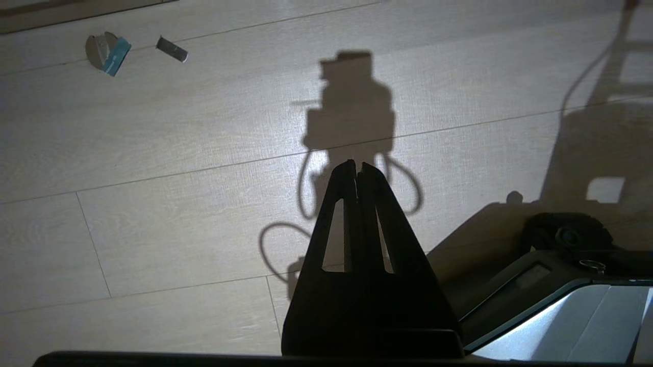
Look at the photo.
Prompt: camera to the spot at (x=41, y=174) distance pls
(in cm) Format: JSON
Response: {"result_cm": 54.5}

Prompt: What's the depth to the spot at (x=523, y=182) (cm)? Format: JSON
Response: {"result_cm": 52.6}

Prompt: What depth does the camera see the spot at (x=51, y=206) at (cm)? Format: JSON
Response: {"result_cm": 55.6}

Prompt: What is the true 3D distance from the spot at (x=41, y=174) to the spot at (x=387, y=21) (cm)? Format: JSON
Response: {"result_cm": 60.5}

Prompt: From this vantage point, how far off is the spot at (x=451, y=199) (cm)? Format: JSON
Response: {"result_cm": 53.5}

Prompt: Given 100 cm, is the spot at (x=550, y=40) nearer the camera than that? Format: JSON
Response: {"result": true}

